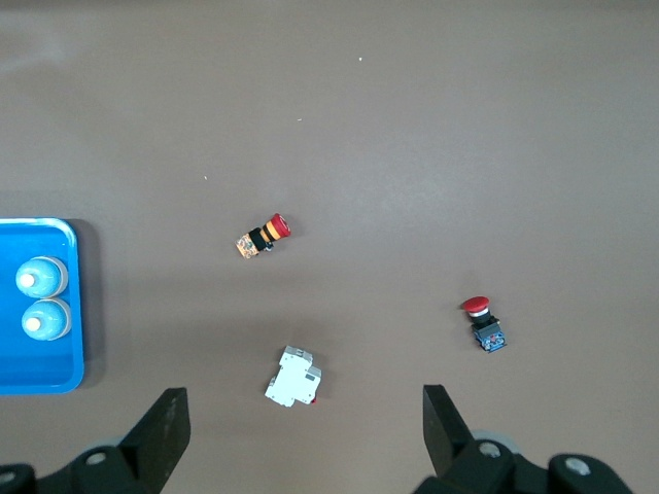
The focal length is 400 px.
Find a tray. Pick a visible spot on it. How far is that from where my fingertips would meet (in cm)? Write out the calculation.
Where the fingertips would meet: at (305, 393), depth ≈ 16.4 cm
Tray: at (35, 367), depth ≈ 62.0 cm
Ahead = object depth − fingertip depth = 62.0 − 16.4 = 45.6 cm
Right of the fingertips ≈ -45.5 cm
Down from the fingertips ≈ 12.8 cm
Distance = √(ahead² + right² + down²) = √(45.6² + (-45.5)² + 12.8²) = 65.7 cm
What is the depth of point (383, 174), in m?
0.602
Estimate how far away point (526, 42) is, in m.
0.590
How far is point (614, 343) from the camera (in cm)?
61.6
